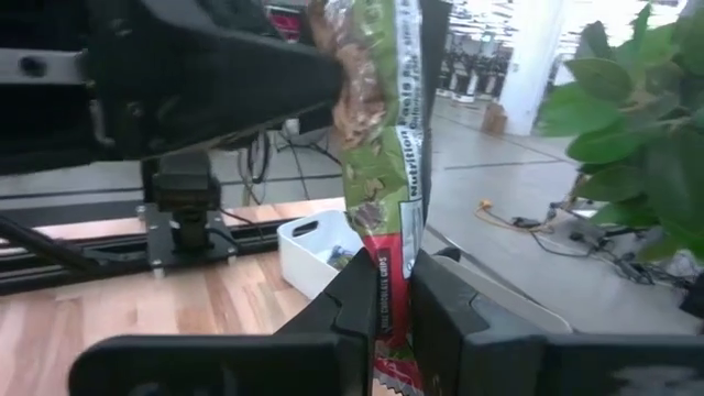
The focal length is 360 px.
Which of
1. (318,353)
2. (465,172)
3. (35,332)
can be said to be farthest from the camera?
(465,172)

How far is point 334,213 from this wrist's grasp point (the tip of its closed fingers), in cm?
51.9

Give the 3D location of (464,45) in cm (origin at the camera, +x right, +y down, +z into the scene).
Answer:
(149.8, -208.8, 480.2)

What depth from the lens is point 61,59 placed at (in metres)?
0.110

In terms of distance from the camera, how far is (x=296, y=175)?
11.205 ft

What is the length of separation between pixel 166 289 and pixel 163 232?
0.394 feet

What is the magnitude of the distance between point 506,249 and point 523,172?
2.057 meters

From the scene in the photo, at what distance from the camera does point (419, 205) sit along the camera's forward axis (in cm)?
9.6

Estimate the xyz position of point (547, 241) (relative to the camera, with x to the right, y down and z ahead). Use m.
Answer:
(1.570, 0.334, 2.885)

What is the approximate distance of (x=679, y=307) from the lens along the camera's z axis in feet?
7.375

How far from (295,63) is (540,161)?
5.257m

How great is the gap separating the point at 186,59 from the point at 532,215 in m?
3.562

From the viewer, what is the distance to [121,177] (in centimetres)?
292.9

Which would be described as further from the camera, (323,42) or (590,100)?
(590,100)

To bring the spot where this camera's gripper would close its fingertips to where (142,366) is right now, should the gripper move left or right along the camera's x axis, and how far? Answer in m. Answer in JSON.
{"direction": "left", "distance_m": 0.032}

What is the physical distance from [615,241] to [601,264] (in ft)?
1.438

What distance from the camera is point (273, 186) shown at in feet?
10.131

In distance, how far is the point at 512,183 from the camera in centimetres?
397.5

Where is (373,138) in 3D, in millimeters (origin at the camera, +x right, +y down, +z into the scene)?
(5, -16, 94)

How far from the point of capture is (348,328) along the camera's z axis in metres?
0.060

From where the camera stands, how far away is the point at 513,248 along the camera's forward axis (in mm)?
2716

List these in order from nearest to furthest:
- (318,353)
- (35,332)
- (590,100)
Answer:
(318,353)
(590,100)
(35,332)

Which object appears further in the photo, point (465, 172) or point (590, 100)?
point (465, 172)

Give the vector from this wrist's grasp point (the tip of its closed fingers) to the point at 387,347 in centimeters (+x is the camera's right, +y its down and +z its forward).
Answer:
(-0.1, 2.1, -1.4)

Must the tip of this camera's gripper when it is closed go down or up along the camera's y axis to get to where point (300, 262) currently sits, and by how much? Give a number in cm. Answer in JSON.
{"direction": "down", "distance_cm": 7.1}
